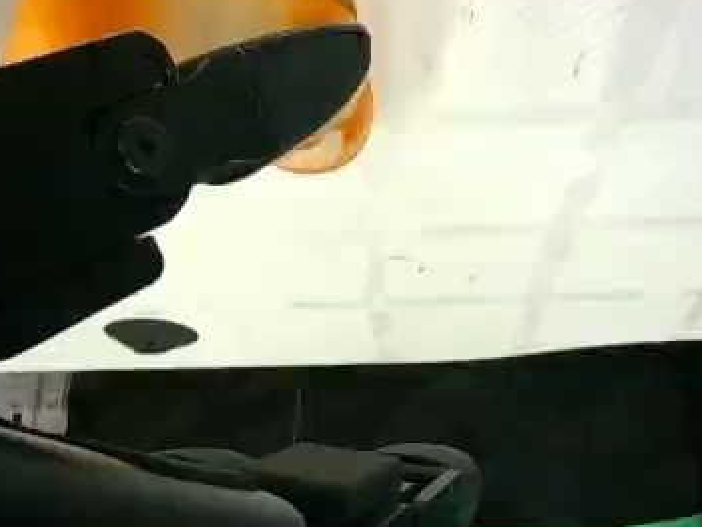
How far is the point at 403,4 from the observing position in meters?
0.217

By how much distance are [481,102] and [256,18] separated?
0.088 meters

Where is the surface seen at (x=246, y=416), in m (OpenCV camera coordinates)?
(-0.111, 0.162, 0.817)

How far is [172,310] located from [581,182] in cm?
23.7

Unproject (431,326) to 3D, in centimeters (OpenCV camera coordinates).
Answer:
(4.7, 3.8, 46.2)

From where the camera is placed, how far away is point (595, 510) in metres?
0.775

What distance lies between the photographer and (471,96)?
0.840 feet

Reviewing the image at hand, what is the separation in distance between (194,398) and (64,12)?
0.668 m

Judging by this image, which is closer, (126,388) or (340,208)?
(340,208)

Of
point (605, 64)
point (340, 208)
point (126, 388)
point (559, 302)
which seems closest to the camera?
point (605, 64)

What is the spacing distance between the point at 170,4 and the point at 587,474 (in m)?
0.716

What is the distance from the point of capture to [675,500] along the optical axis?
76.6cm

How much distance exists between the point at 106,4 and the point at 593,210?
21.3 cm

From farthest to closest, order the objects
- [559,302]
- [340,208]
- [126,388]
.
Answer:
[126,388] > [559,302] > [340,208]

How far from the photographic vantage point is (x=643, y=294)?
1.372ft

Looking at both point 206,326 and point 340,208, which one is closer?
point 340,208

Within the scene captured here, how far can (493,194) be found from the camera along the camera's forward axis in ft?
1.033

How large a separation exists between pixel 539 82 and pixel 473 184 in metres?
0.065

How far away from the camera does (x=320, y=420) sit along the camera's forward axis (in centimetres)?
82.1

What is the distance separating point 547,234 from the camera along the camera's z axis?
35.1cm

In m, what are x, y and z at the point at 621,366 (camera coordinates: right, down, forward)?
(0.284, 0.109, 0.826)

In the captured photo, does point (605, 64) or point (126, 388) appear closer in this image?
point (605, 64)

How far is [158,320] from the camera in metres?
0.452
